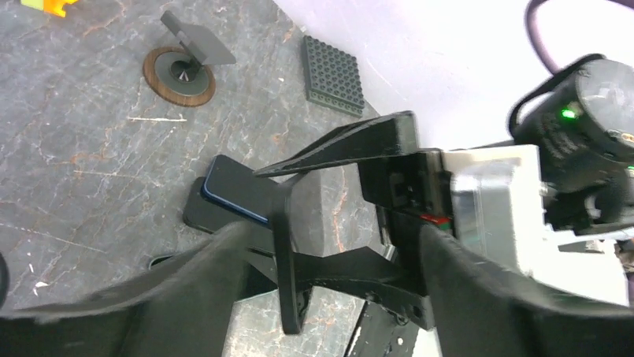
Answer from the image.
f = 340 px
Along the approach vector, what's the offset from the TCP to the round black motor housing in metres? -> 0.043 metres
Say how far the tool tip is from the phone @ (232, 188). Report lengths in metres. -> 0.322 metres
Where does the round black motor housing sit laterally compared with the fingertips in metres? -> right by 0.125 metres
